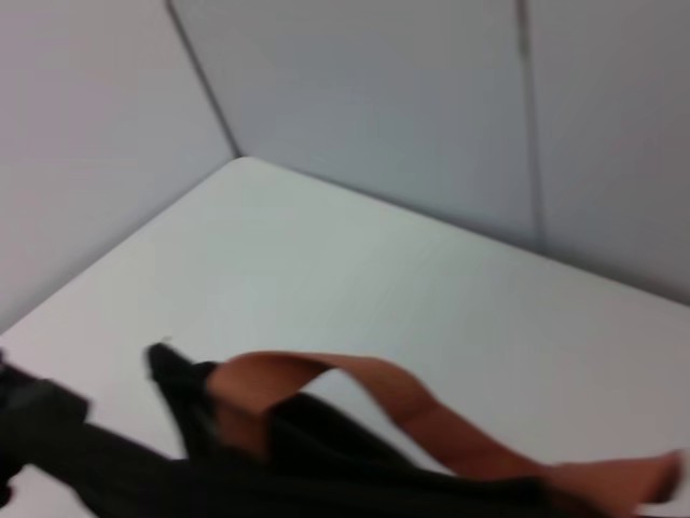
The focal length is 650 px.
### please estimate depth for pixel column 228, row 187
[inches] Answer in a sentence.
I'd say 30.5 inches.

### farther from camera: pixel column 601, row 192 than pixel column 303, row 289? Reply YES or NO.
NO

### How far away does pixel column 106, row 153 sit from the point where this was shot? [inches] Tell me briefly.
Estimated at 28.4 inches.

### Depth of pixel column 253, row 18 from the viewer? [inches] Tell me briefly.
About 25.0 inches.

